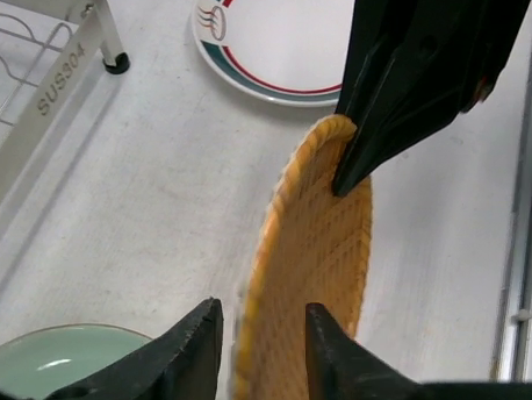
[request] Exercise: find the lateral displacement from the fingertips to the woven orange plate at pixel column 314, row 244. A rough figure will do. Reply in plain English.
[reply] The left/right gap between the gripper fingers and the woven orange plate at pixel column 314, row 244 measures 1 inch to the right.
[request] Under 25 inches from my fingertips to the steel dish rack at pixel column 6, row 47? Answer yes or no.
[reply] Yes
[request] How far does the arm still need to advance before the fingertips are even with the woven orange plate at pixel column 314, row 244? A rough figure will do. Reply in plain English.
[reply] The fingertips would come level with the woven orange plate at pixel column 314, row 244 after a forward move of 3 inches.
